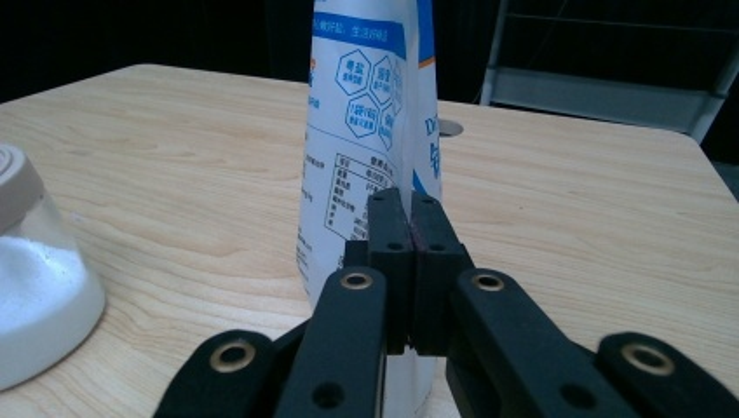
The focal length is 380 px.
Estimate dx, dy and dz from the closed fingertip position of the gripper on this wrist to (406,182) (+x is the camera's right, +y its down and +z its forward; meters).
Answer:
(0.003, -0.015, 0.001)

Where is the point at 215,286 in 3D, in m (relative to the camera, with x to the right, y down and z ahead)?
(-0.093, 0.047, 0.228)

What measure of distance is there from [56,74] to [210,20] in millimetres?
495

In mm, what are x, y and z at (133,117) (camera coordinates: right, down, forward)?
(-281, -109, 450)

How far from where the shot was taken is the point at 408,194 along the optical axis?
4.36 inches

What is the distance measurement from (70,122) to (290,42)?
1104 millimetres

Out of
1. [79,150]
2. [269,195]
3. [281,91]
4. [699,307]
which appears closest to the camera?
[699,307]

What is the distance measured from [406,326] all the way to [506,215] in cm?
22.4

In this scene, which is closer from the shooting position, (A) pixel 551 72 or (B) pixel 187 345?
(B) pixel 187 345

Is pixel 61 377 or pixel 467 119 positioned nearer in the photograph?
pixel 61 377

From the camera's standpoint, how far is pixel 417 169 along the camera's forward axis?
118 millimetres

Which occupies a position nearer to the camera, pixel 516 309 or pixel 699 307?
pixel 516 309

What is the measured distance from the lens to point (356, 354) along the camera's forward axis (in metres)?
0.055

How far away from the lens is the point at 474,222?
279 millimetres

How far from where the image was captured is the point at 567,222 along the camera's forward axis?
0.277 m

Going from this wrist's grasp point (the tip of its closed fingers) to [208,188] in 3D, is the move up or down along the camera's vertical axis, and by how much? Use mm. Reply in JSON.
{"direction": "up", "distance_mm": 23}

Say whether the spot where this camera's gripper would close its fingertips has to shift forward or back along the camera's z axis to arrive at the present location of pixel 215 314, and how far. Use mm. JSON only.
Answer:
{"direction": "forward", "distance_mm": 99}

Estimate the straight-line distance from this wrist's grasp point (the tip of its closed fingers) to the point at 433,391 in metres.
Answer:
0.102

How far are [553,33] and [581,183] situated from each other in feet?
4.521

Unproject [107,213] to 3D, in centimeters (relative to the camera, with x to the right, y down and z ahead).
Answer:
(-20.2, 0.4, 29.1)

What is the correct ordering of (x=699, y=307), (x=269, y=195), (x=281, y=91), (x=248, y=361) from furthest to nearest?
(x=281, y=91) → (x=269, y=195) → (x=699, y=307) → (x=248, y=361)

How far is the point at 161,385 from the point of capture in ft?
0.581

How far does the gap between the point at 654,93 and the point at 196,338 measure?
1.675 meters

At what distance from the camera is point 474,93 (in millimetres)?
1604

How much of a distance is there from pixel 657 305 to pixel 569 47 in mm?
1505

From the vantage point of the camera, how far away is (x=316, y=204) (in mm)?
161

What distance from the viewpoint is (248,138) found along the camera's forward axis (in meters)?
0.399
